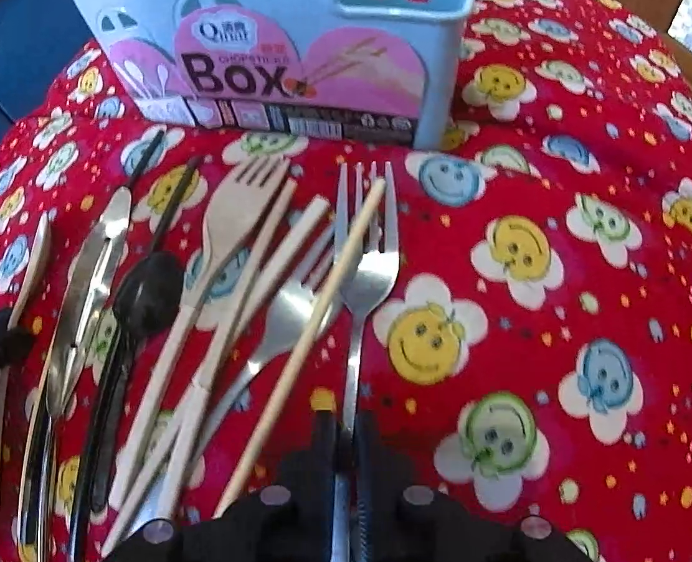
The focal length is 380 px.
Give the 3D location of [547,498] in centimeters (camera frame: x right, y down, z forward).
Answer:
(7.0, 7.2, 10.2)

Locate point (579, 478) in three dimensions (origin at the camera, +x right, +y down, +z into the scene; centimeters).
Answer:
(8.4, 6.7, 10.3)

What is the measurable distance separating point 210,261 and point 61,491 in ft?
0.42

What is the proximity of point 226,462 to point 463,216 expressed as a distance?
0.430ft

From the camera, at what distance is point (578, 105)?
174 mm

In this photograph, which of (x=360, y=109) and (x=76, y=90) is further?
(x=76, y=90)

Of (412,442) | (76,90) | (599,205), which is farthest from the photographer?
(76,90)

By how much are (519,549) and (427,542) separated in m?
0.02

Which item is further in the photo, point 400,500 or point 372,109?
point 372,109

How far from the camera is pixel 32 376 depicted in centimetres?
14.1

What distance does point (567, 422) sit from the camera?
0.11 meters

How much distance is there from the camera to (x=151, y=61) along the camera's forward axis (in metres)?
0.15

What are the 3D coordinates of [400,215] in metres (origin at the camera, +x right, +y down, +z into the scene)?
(0.022, -0.027, 0.152)

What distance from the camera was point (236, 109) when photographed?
0.17 metres

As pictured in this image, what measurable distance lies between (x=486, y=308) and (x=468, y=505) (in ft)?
0.23

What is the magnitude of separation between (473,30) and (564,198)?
145 mm

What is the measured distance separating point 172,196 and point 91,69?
0.22 metres

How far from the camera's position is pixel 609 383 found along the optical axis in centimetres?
11.5

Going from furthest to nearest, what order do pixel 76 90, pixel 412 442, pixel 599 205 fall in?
pixel 76 90
pixel 599 205
pixel 412 442

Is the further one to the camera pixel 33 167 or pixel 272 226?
pixel 33 167

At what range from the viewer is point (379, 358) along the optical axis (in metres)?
0.13

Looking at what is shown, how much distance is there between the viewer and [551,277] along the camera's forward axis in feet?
0.45

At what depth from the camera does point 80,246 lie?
16.8 centimetres
